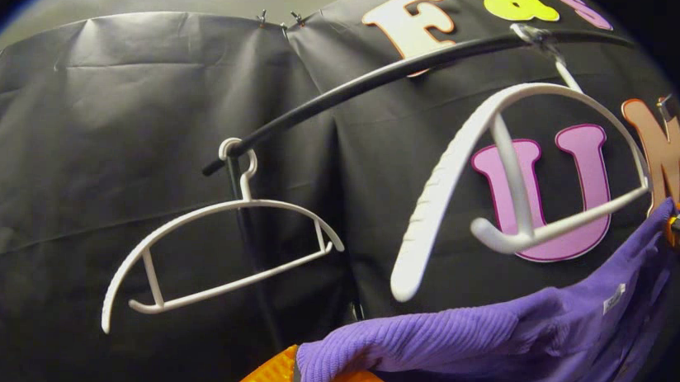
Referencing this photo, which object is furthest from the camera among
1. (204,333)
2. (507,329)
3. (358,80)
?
(204,333)

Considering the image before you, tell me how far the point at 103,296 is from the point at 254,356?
0.27m

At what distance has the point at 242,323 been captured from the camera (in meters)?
0.35

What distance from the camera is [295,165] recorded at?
55.7 centimetres

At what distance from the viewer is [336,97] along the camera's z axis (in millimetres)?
227

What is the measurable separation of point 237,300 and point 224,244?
0.347 ft

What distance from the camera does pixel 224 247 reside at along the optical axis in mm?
378

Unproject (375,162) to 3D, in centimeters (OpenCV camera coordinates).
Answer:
(8.5, -7.8, 61.4)

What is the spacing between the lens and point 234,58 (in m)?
0.55

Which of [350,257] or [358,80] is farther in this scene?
[350,257]

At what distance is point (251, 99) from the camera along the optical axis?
532mm

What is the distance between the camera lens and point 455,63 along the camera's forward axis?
19.58 inches

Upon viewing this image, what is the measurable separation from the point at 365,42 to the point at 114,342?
35.67 inches

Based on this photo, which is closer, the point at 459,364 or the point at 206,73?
the point at 459,364

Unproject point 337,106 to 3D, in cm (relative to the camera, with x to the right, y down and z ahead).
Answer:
(-0.1, -25.2, 66.2)

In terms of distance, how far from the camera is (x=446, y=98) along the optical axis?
1.723ft

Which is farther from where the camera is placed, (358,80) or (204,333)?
(204,333)

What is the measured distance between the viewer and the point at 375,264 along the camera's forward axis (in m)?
0.61

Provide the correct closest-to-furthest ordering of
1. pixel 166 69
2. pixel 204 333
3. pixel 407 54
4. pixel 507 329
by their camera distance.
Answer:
pixel 507 329 → pixel 204 333 → pixel 166 69 → pixel 407 54

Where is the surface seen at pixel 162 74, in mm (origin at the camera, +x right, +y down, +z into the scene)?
(-340, -286, 395)

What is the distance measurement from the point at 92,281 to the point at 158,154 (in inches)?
9.66

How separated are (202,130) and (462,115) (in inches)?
20.43

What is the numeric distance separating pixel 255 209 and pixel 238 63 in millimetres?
424
